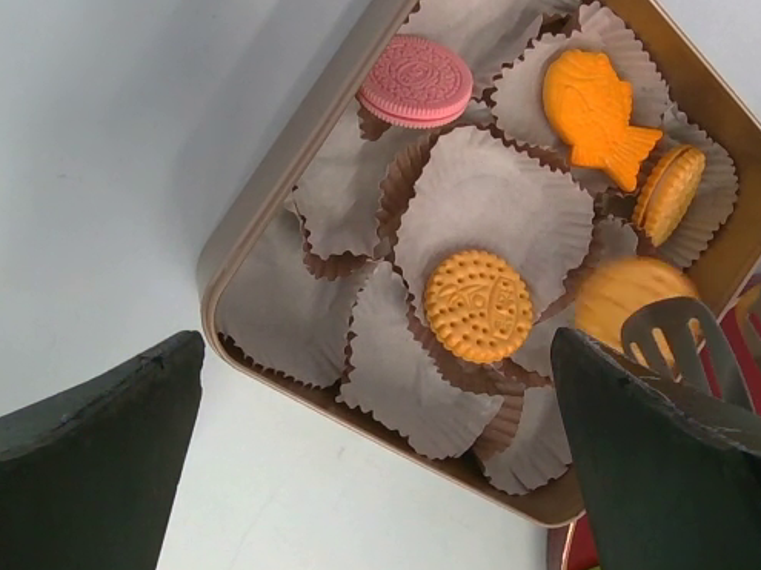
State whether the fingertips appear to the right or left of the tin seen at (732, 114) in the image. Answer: Left.
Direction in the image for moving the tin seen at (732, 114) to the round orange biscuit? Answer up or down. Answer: Down.
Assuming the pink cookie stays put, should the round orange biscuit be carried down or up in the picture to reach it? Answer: Up.
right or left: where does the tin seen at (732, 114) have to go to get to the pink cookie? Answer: Left.
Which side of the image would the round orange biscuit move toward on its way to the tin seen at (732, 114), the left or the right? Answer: Right.
